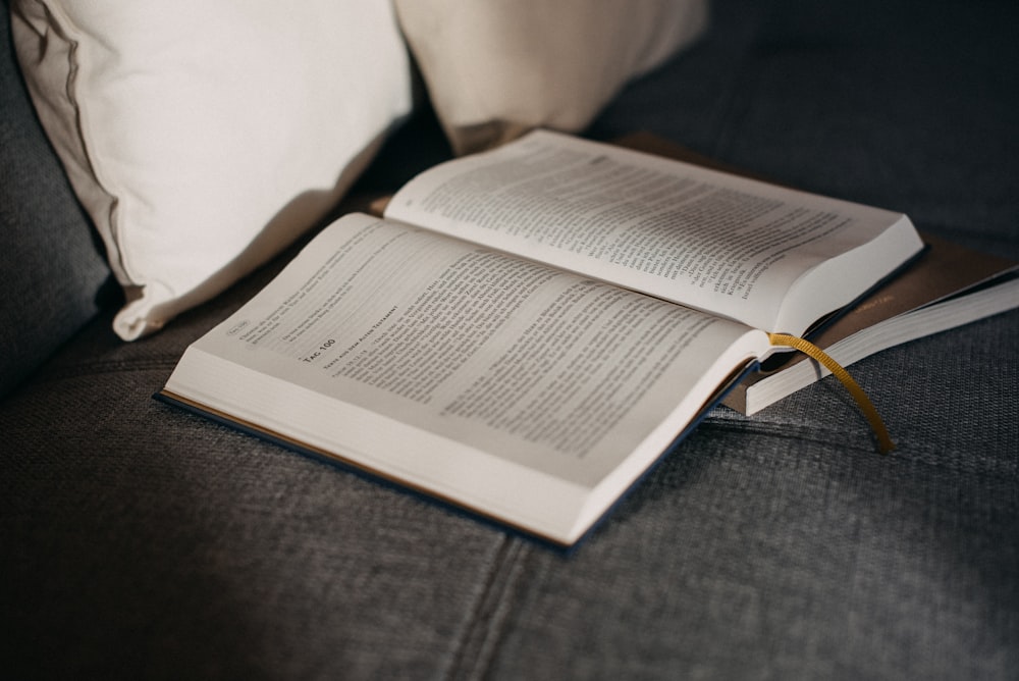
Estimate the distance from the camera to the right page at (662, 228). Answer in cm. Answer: Around 51.9 cm
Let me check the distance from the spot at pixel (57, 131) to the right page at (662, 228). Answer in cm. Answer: Around 27.2 cm
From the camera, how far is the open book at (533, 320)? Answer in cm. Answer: Around 46.4 cm
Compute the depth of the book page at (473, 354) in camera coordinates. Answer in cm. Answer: Around 45.6 cm
